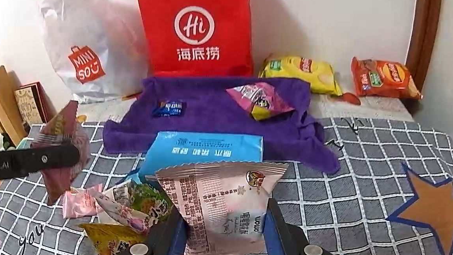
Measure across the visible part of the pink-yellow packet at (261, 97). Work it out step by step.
Actual size ≈ 6.3 cm
Edges: (247, 112), (272, 87)
Size in the image = √((272 - 247)² + (112 - 87)²) = 35 px
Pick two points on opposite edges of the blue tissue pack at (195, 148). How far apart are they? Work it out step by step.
Actual size ≈ 16.3 cm
Edges: (144, 158), (262, 137)
Size in the image = √((262 - 144)² + (158 - 137)²) = 120 px
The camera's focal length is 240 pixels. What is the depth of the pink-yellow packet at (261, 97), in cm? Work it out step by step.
Distance from the camera = focal length × actual size / size in the image = 240 × 6.3 / 35 = 43.2 cm
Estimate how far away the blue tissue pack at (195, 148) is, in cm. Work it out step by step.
Distance from the camera = focal length × actual size / size in the image = 240 × 16.3 / 120 = 32.6 cm
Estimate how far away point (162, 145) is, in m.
0.329
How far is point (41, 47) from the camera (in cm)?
61.6
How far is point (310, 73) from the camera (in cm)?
51.5
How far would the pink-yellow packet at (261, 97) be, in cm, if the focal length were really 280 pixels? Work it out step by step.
Distance from the camera = focal length × actual size / size in the image = 280 × 6.3 / 35 = 50.4 cm
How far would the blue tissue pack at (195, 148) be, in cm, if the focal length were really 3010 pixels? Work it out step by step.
Distance from the camera = focal length × actual size / size in the image = 3010 × 16.3 / 120 = 408.9 cm
